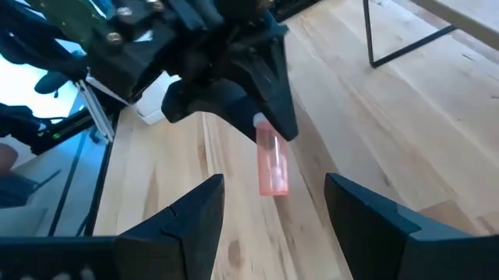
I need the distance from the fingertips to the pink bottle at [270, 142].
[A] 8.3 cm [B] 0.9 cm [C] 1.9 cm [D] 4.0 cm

[A] 8.3 cm

